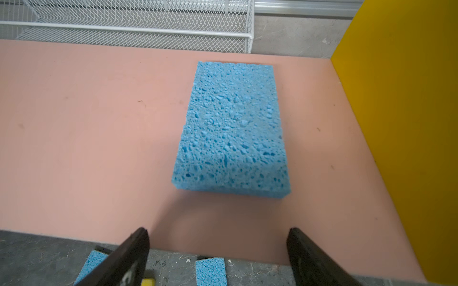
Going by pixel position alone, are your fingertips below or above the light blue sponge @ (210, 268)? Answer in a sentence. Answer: In the photo, the fingertips are above the light blue sponge @ (210, 268).
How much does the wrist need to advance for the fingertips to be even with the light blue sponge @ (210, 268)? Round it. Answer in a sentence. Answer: The approach-axis offset between the TCP and the light blue sponge @ (210, 268) is 17 centimetres.
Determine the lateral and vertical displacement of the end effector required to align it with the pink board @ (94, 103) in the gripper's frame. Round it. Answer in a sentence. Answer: In the end effector's frame, pointing the fingers straight at the pink board @ (94, 103) calls for a shift of 12 centimetres left and 5 centimetres up.
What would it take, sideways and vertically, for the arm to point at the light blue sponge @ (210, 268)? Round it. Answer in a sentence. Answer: In its own frame, the gripper should go toward the light blue sponge @ (210, 268) by 2 centimetres left and 37 centimetres down.
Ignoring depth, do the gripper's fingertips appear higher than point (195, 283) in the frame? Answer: Yes.
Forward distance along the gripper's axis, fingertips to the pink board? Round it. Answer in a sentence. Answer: The approach-axis offset between the TCP and the pink board is 10 centimetres.
